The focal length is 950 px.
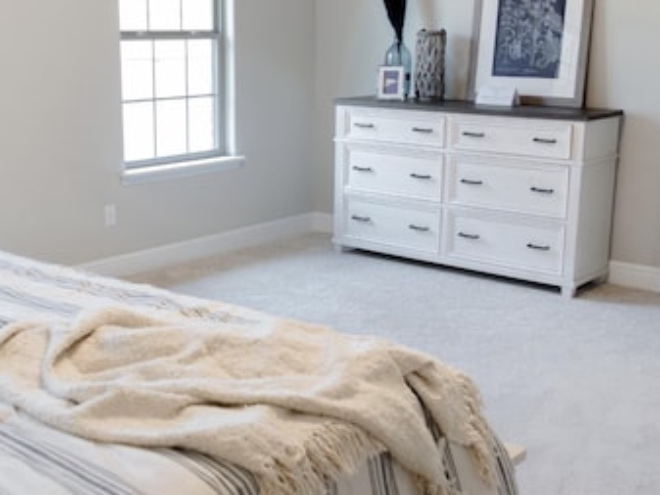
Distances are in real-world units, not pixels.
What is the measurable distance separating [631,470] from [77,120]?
2.92m

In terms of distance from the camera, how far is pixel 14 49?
409 cm

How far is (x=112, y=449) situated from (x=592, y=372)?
2440mm

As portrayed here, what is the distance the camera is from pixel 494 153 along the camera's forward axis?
4616mm

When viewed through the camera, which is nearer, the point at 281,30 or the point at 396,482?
the point at 396,482

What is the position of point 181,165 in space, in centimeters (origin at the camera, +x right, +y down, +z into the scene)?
(-79, -44, 499)

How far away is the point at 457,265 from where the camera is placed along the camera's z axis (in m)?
4.84

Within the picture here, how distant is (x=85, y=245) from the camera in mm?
4572

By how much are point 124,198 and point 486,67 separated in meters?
1.98

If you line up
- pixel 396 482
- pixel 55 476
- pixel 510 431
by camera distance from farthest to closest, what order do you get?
1. pixel 510 431
2. pixel 396 482
3. pixel 55 476

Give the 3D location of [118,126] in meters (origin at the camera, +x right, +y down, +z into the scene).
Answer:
(-1.05, -0.60, 4.63)

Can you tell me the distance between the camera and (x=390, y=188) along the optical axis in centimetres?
499

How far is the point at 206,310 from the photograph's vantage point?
2.13m

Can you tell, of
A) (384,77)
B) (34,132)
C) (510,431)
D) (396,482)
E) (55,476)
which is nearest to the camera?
(55,476)

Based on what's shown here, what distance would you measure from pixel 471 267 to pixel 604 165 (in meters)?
0.79

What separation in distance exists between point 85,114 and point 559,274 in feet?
7.74

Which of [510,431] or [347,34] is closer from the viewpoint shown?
[510,431]

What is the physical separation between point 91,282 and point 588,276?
2934mm

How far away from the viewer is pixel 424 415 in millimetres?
1724

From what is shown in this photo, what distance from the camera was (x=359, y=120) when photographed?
5.05 meters

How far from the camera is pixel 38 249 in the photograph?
14.3 feet

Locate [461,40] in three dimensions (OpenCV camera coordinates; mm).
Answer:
(686, -1095, 5070)

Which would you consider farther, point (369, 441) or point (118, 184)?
point (118, 184)
